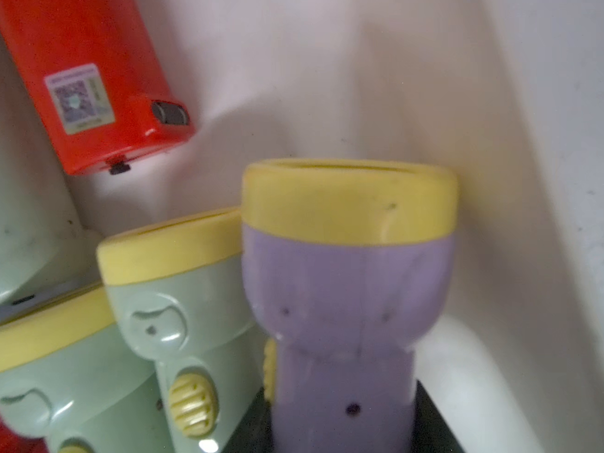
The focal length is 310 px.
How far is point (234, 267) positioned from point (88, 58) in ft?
0.227

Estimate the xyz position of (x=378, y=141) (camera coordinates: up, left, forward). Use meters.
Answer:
(0.028, -0.027, 0.107)

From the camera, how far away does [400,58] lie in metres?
0.101

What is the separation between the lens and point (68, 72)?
96 millimetres

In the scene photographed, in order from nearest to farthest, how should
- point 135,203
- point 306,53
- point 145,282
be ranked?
point 145,282 → point 306,53 → point 135,203

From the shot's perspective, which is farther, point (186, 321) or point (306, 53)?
point (306, 53)

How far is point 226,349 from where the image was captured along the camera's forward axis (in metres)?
0.091

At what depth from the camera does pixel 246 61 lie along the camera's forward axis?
112 mm

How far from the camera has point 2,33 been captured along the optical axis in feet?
0.322

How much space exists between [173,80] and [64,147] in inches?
1.59

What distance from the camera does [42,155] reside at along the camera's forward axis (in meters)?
0.114

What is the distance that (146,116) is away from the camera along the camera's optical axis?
0.098m

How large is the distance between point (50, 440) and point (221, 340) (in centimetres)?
6.4

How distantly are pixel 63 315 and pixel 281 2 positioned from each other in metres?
0.112

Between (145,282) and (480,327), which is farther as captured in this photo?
(480,327)

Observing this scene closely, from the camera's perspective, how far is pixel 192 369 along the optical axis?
0.304 feet

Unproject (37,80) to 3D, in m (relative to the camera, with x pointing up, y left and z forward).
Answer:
(0.039, 0.074, 0.098)

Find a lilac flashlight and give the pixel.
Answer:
(347, 309)
